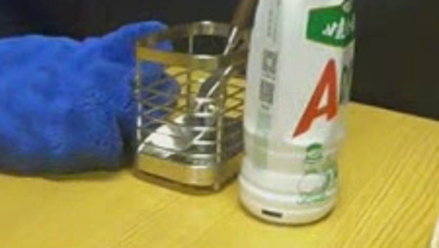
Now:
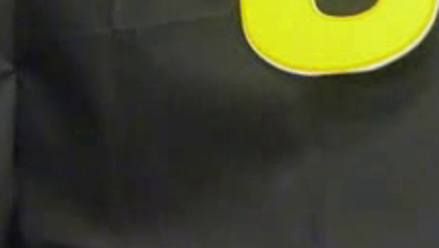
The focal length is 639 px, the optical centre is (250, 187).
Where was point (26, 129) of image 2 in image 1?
out of view
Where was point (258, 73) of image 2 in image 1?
out of view
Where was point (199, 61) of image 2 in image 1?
out of view
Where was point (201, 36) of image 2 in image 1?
out of view
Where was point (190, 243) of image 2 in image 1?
out of view
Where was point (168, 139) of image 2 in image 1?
out of view
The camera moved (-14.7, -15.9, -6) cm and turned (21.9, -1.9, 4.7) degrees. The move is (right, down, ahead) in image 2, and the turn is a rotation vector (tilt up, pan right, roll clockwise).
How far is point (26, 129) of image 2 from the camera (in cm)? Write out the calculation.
In image 1: out of view, so can't triangulate
Depth ≈ 105.0 cm
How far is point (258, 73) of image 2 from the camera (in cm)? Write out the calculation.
In image 1: out of view, so can't triangulate
Depth ≈ 82.5 cm
